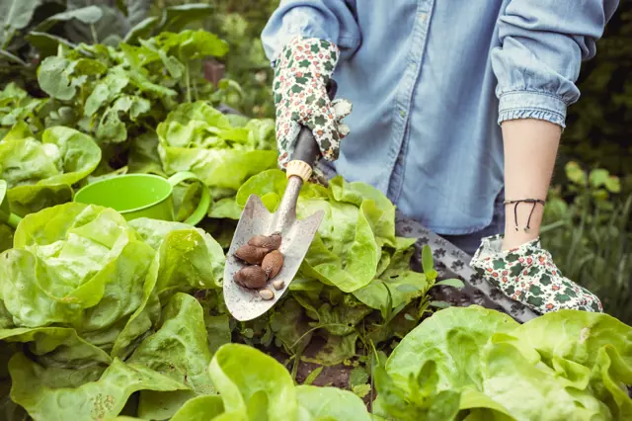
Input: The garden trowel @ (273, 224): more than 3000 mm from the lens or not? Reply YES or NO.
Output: NO
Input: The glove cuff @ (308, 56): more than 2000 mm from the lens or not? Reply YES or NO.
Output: NO
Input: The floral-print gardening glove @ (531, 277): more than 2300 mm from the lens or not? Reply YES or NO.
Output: NO
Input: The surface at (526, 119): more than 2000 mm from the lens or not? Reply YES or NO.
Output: NO
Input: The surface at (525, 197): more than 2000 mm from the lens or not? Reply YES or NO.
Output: NO
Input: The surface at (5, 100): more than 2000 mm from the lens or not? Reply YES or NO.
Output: NO
